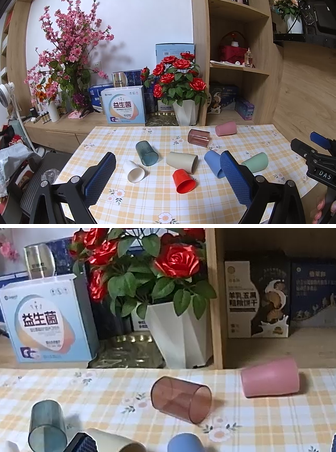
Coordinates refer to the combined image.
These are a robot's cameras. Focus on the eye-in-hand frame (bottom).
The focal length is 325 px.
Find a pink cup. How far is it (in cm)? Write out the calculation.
Location: (268, 376)
Edges: (241, 383), (300, 374)
Span in pixels = √((300 - 241)² + (383 - 374)²) = 60 px
True span ≈ 11.1 cm
Distance = focal length · true span / span in pixels = 325 · 11.1 / 60 = 60.1 cm
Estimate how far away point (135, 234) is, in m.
0.558
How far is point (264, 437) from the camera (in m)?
0.521
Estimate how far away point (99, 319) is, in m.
0.921
